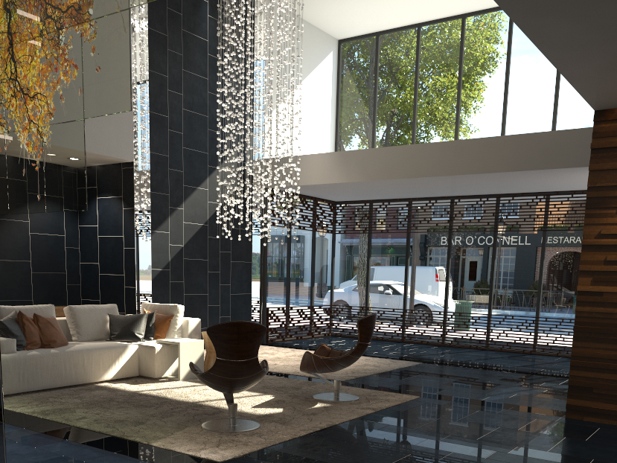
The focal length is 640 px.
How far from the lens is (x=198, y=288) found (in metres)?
10.5

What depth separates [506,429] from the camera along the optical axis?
5.37 m

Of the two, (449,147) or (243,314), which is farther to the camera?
(243,314)

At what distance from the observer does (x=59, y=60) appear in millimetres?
4550

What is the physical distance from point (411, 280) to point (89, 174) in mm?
6165

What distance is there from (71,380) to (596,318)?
5344mm

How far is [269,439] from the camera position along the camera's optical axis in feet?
15.7

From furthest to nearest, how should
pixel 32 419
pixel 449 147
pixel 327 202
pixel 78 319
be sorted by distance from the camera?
pixel 327 202 → pixel 449 147 → pixel 78 319 → pixel 32 419

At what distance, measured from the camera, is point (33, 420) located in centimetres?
525

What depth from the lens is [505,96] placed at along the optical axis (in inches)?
472

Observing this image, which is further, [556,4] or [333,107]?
[333,107]

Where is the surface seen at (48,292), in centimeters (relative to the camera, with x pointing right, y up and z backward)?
(-392, -91, -976)

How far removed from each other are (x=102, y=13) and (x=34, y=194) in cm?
129

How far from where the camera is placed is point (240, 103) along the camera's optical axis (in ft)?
33.6

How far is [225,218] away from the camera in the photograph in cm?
993

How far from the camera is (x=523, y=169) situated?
30.7 feet

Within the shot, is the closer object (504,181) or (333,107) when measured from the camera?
(504,181)

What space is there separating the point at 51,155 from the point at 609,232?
15.2 ft

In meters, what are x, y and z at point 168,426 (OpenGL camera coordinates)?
(-1.16, -1.59, -5.12)

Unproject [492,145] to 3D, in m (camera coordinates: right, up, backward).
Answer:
(2.62, 1.18, -9.66)

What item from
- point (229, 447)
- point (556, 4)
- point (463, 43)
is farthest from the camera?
point (463, 43)

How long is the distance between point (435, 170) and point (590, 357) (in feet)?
15.7

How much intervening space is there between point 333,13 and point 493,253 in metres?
5.20
